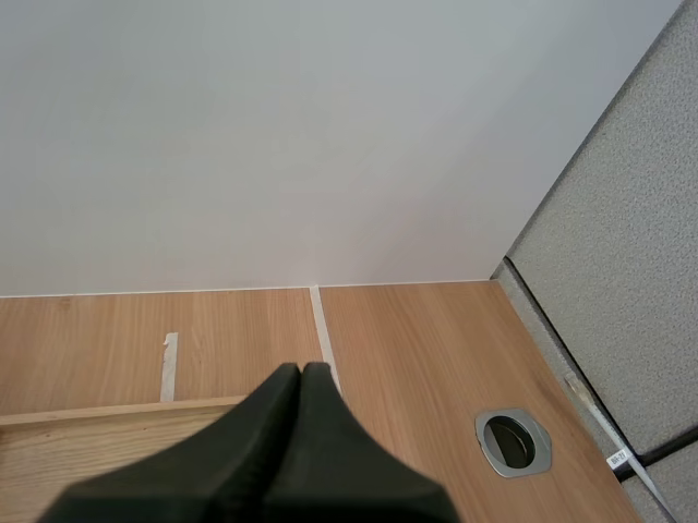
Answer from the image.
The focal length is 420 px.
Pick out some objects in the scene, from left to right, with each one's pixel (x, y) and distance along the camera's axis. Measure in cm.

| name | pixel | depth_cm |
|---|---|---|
| wooden tray | [43, 453] | 34.3 |
| white tape strip | [169, 362] | 43.1 |
| white tape strip | [324, 339] | 48.6 |
| white cable | [576, 386] | 42.2 |
| white tape strip | [621, 457] | 40.8 |

